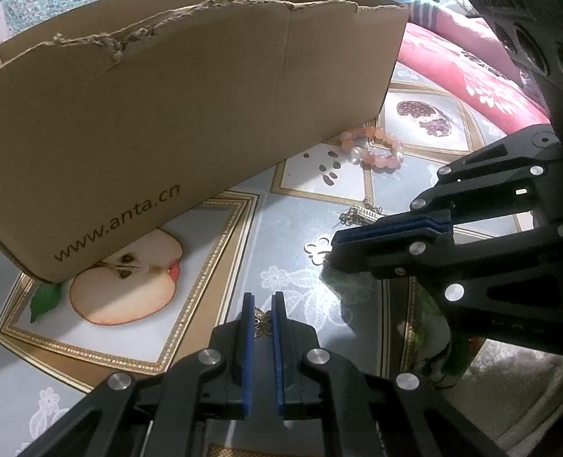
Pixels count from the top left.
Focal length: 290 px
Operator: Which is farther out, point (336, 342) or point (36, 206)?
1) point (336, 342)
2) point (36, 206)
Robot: 1
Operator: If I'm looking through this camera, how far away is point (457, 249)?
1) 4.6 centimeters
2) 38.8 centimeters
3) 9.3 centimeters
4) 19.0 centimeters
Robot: 3
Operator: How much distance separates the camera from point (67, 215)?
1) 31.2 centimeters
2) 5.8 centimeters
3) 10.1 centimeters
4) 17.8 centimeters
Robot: 3
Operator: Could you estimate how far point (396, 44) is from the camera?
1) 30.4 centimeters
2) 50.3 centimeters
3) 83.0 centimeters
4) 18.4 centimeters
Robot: 4
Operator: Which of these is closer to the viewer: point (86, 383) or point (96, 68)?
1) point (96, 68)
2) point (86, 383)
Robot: 1
